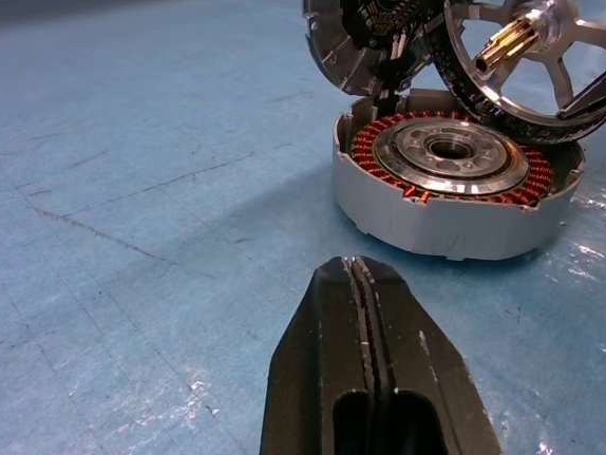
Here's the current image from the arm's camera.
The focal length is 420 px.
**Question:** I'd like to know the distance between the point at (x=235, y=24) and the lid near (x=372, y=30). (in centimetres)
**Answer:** 26.3 centimetres

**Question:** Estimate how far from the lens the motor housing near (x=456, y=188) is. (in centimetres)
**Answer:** 14.6 centimetres

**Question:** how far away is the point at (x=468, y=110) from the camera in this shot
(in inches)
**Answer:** 6.8 inches

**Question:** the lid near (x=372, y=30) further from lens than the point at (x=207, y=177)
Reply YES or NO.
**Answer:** NO

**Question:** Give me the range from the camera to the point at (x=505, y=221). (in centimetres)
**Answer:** 13.4 centimetres

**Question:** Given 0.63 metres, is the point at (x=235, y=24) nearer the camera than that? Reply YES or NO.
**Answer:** YES

